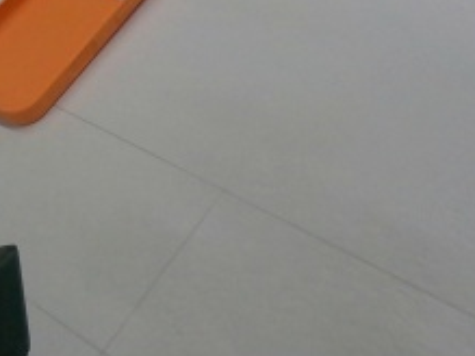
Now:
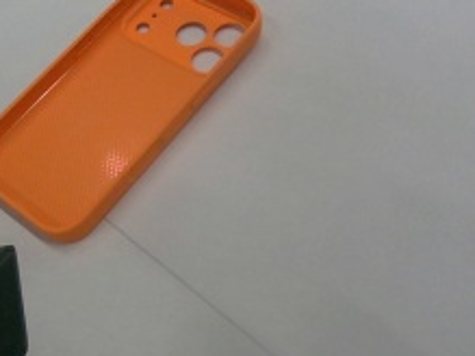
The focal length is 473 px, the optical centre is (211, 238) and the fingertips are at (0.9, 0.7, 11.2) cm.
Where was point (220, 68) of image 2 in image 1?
out of view
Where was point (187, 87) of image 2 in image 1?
[111, 8]
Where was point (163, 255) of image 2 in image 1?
[103, 123]
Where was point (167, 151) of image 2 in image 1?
[100, 54]
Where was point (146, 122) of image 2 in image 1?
[81, 35]
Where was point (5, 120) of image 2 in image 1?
out of view
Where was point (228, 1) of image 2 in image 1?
out of view
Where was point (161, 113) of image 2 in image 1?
[93, 29]
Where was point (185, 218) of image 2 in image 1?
[118, 96]
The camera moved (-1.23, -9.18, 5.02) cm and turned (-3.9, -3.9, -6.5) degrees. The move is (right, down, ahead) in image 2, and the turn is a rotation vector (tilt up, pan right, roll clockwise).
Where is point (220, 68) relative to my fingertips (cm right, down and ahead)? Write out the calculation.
Same point in image 1: out of view, so can't triangulate
Estimated depth: about 22.7 cm
Right of the camera = (x - centre x) * depth / focal length = (220 - 211) * 22.7 / 473 = 0.4 cm
Down from the camera = (y - centre y) * depth / focal length = (68 - 238) * 22.7 / 473 = -8.2 cm
Offset = (right, down, depth) - fingertips = (0.4, -8.2, 22.7) - (0.9, 0.7, 11.2) = (-0.5, -8.9, 11.5) cm
Between the fingers? no
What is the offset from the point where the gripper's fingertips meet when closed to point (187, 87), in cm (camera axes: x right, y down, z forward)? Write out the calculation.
Same point in image 1: (111, 8)
Lens distortion: small
Corrected for the turn = (111, 8) rotated by (3.9, 3.9, 6.5) degrees = (170, -39)
Disparity in y = -39 - 87 = -126 px
Pixels from centre = -39 - 238 = -277 px
Depth = (focal length * move down - pixels from centre * move ahead) / disparity = (473 * (-9.18) - (-277) * 5.02) / (-126) = (-4342.14 - (-1390.54)) / (-126) = -2951.6 / (-126) = 23.4 cm
Right of the camera = (x - centre x) * depth / focal length = (187 - 211) * 23.4 / 473 = -1.2 cm
Down from the camera = (y - centre y) * depth / focal length = (87 - 238) * 23.4 / 473 = -7.5 cm
Offset = (right, down, depth) - fingertips = (-1.2, -7.5, 23.4) - (0.9, 0.7, 11.2) = (-2.1, -8.2, 12.2) cm
Between the fingers? no
